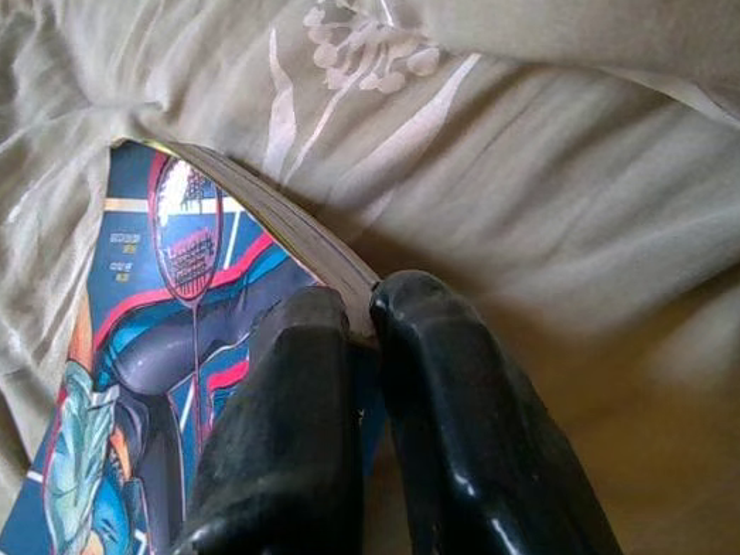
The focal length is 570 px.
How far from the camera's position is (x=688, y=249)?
0.113 metres

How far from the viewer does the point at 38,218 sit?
27.2 centimetres

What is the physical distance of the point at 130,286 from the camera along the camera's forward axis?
188mm

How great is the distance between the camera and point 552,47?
0.106 m

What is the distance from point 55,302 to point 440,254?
193 millimetres

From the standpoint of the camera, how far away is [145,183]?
7.39 inches

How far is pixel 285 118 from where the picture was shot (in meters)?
0.180

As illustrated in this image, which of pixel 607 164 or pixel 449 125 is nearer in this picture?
pixel 607 164

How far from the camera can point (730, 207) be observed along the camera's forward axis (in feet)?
0.358

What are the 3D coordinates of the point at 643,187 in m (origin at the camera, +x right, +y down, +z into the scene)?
(0.058, -0.019, 0.120)

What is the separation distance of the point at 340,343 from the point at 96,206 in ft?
0.700

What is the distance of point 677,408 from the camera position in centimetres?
11.6

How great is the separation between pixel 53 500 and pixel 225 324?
0.412ft

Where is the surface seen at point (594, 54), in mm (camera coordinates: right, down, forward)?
(40, -40, 101)

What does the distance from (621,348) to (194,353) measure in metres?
0.115

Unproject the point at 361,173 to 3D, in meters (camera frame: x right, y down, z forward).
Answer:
(-0.003, -0.030, 0.161)

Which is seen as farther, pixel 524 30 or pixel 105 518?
pixel 105 518

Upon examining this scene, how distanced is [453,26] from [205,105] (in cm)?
11.9

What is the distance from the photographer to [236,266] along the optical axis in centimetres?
15.5

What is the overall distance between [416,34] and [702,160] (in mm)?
84

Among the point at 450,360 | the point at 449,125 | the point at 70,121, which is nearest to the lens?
the point at 450,360

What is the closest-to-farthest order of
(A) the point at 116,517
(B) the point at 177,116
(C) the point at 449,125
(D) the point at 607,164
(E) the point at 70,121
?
(D) the point at 607,164 < (C) the point at 449,125 < (A) the point at 116,517 < (B) the point at 177,116 < (E) the point at 70,121

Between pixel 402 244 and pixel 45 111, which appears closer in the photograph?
pixel 402 244
